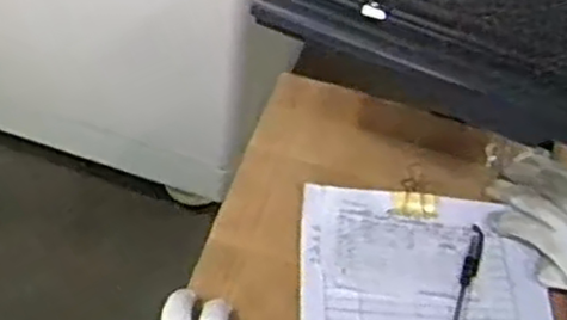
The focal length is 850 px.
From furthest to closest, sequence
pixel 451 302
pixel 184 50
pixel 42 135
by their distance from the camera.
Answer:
pixel 42 135 → pixel 184 50 → pixel 451 302

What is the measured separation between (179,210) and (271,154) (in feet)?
2.173

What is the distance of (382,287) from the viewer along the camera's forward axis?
2.362 feet

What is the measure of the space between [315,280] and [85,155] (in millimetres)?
791

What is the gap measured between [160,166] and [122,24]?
271mm

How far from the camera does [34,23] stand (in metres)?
1.230

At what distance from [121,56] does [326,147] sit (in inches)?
21.27

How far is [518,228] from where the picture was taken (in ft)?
2.470

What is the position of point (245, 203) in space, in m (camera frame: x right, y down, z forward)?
(-0.034, 0.039, 0.760)

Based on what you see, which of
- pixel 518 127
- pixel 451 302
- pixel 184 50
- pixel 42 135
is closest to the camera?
pixel 451 302

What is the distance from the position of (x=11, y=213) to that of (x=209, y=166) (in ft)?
1.352

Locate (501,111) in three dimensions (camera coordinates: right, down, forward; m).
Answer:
(0.207, -0.046, 0.813)

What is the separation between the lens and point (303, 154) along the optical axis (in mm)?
814

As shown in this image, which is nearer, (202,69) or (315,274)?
(315,274)

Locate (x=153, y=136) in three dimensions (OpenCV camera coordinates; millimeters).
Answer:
(-207, -37, 1341)

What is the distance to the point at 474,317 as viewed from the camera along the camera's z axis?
28.14 inches

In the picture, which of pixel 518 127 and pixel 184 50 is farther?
pixel 184 50

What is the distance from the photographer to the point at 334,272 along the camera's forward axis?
28.51 inches

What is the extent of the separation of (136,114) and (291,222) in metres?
0.627

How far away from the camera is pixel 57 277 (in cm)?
151.6

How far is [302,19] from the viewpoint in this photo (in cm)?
64.7

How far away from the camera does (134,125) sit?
1337 mm

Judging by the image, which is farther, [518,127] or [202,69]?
[202,69]
